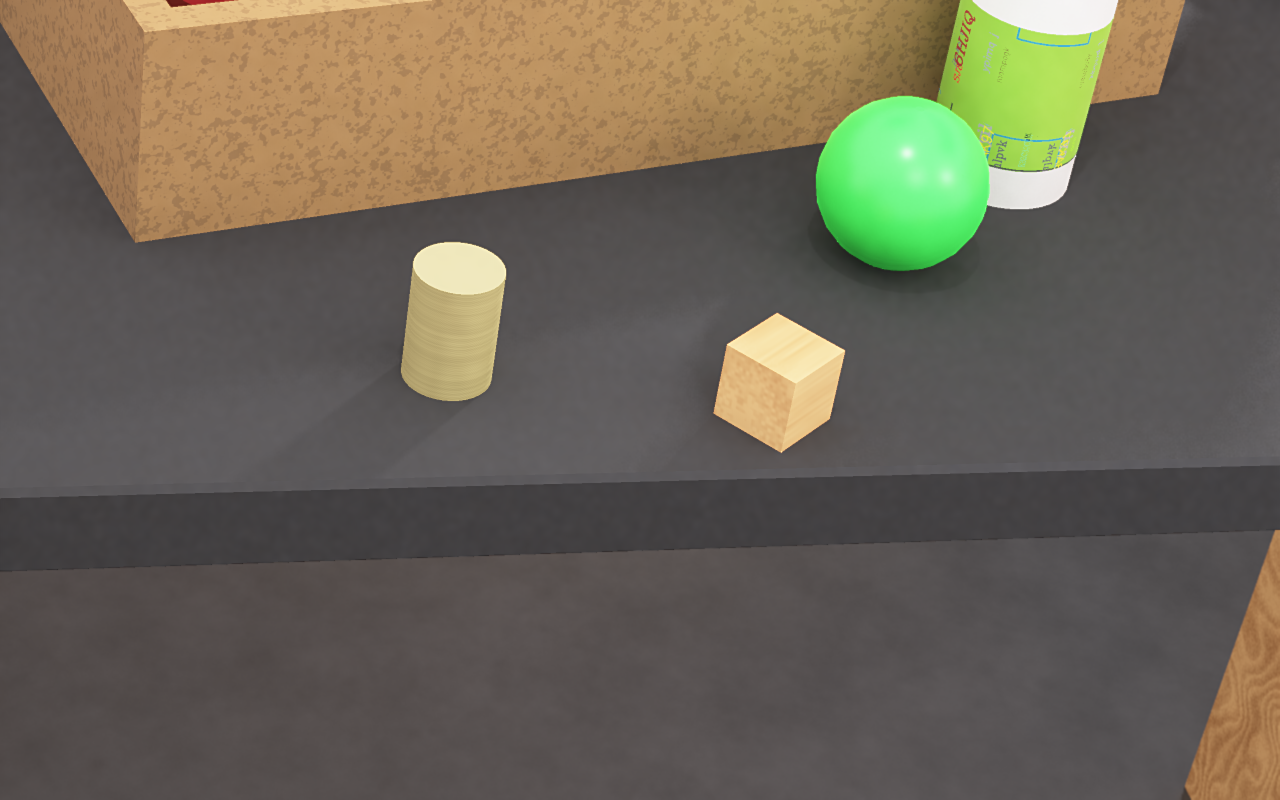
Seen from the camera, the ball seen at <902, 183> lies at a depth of eighty-nine centimetres.
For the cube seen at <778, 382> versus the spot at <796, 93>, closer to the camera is the cube seen at <778, 382>.
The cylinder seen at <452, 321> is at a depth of eighty-two centimetres.
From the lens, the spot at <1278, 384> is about ninety-one centimetres away.
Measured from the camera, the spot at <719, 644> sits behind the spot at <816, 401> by one hundred nine centimetres.
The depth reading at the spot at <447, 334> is eighty-two centimetres.
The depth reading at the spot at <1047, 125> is ninety-five centimetres.
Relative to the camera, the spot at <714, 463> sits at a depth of eighty-three centimetres.
